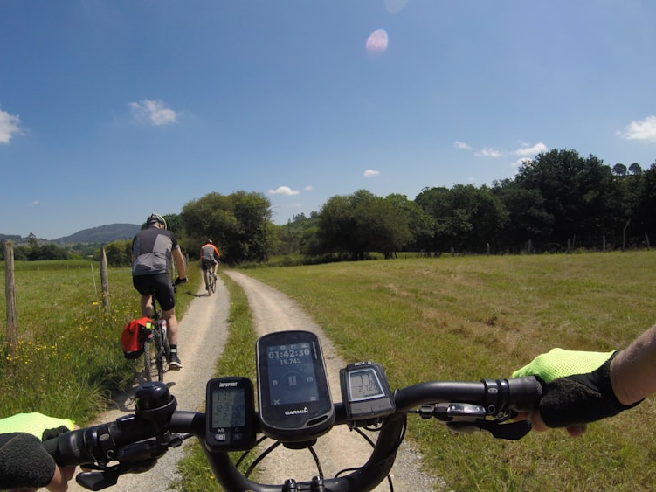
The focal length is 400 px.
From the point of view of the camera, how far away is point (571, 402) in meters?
1.32

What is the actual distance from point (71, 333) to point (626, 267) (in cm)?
2440

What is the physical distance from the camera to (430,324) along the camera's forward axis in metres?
9.63

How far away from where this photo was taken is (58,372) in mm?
5023

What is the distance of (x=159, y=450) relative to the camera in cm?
127

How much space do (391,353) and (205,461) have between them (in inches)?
153

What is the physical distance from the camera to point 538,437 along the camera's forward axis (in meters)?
4.07

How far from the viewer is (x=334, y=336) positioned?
8.19 meters

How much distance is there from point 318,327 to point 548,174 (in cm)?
6359

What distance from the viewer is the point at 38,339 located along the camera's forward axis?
640 cm

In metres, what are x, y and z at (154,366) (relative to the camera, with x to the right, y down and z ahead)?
(-2.77, 1.92, 6.19)

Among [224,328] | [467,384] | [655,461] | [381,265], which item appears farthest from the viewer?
[381,265]

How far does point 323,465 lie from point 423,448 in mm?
966

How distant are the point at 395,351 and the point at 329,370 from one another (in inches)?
50.9

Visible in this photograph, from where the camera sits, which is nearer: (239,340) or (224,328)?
(239,340)

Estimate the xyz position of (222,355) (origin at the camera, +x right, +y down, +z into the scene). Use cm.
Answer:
(-191, 196, 708)

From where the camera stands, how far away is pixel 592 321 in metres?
10.2

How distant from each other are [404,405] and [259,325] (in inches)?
340

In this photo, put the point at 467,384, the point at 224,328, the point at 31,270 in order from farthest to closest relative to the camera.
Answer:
the point at 31,270
the point at 224,328
the point at 467,384

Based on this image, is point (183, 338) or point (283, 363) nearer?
point (283, 363)

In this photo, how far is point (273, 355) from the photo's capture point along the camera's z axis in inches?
55.6

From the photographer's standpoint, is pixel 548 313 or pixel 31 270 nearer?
pixel 548 313

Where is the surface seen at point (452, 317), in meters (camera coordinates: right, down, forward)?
(3.12, 1.83, 10.68)
